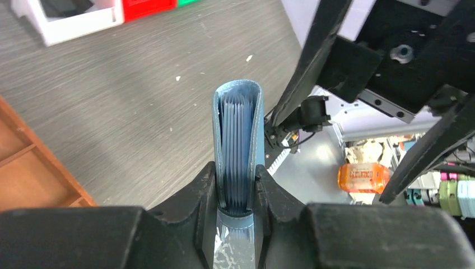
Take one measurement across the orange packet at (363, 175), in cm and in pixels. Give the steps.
Actual size ≈ 10.1 cm
Opposite edges: (362, 193), (364, 163)
Size in the image = √((364 - 362)² + (193 - 163)²) = 30 px
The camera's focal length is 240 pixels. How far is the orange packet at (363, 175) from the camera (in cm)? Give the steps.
Depth = focal length · actual size / size in the image = 240 · 10.1 / 30 = 80.8 cm
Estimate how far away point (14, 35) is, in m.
0.32
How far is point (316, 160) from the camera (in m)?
0.80
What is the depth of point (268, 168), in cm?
63.2
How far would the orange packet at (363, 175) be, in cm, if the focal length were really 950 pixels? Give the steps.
Depth = focal length · actual size / size in the image = 950 · 10.1 / 30 = 319.8 cm
